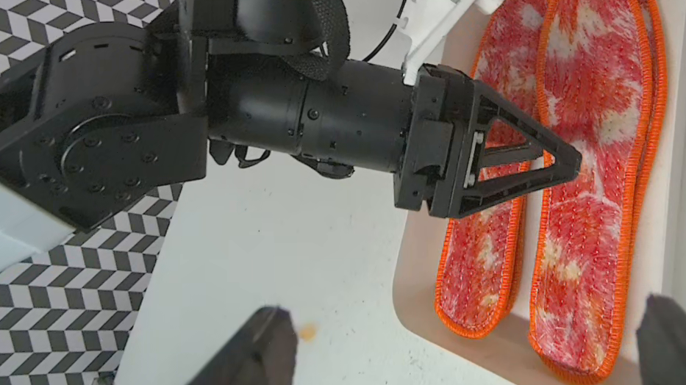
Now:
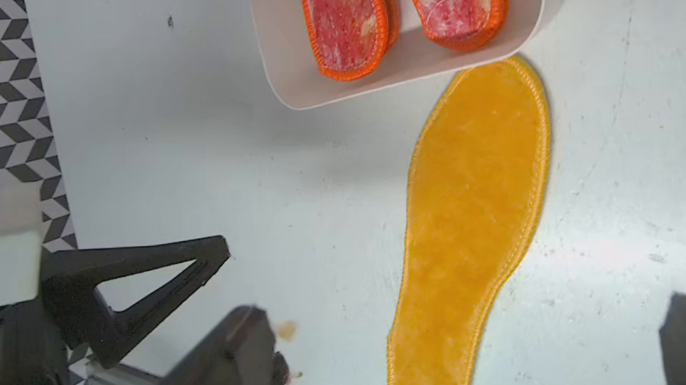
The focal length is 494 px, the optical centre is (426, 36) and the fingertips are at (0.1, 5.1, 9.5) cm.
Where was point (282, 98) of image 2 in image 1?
[393, 300]
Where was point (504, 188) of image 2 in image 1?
out of view
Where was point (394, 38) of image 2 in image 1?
[504, 320]
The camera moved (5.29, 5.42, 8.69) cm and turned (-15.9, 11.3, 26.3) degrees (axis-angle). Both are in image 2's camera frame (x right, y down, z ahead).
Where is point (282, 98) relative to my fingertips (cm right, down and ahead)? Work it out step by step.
In image 1: (393, 300)
Lens distortion: small, but non-square pixels can throw off triangulation
Estimated depth ≈ 29.3 cm
Right of the camera ≈ -8.6 cm
Down from the camera ≈ 3.4 cm
From the fingertips = (right, down, depth) - fingertips = (-8.6, 3.4, 29.3) - (0.1, 5.1, 9.5) = (-8.7, -1.7, 19.8) cm
Between the fingers? no
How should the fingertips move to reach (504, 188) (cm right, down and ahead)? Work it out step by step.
In image 1: out of view, so can't triangulate
Estimated depth ≈ 25.7 cm
Right of the camera ≈ 4.0 cm
Down from the camera ≈ 7.3 cm
From the fingertips = (right, down, depth) - fingertips = (4.0, 7.3, 25.7) - (0.1, 5.1, 9.5) = (3.9, 2.2, 16.2) cm
Between the fingers? no
